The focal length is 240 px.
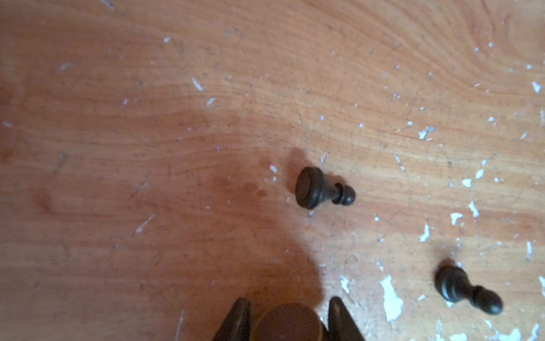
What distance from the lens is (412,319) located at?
107 mm

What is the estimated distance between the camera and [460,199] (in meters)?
0.109

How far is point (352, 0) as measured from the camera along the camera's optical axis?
10.0 cm

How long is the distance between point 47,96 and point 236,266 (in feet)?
0.284

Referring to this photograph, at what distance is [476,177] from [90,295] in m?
0.171

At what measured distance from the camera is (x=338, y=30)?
9.9 centimetres

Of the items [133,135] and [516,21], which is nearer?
[133,135]

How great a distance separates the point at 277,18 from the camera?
0.096m

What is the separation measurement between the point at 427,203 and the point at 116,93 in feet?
0.446

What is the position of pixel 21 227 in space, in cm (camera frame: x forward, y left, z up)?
(8.6, 8.5, -1.8)

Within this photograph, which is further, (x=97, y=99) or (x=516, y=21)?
(x=516, y=21)

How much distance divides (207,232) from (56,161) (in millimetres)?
56

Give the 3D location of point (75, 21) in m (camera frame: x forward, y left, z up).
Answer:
(0.087, 0.067, 0.048)

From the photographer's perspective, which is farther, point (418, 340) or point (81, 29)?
point (418, 340)

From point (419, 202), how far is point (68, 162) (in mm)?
142

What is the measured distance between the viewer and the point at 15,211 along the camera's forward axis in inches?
3.36

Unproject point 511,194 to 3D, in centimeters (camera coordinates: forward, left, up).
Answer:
(11.3, -12.2, -1.2)

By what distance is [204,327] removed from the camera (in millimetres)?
94

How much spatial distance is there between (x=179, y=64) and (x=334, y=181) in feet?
0.244

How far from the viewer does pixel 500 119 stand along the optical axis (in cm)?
11.1

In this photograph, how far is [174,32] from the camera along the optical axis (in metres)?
0.091
